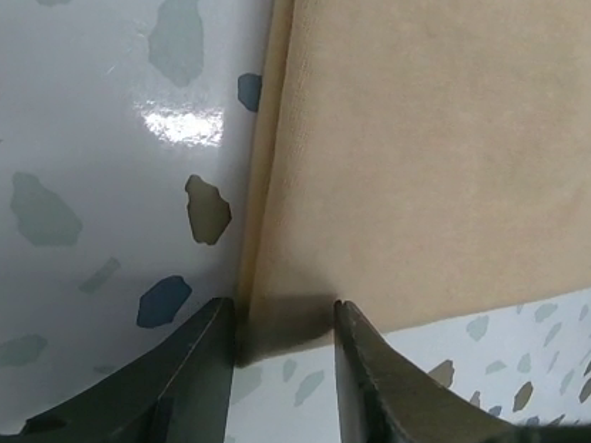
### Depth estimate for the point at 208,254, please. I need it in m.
0.142 m

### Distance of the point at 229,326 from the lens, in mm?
135 mm

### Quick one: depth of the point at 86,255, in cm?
12.5 cm

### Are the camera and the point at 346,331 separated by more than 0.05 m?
yes

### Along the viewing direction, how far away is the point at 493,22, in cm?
14.5 cm

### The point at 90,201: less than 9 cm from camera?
no

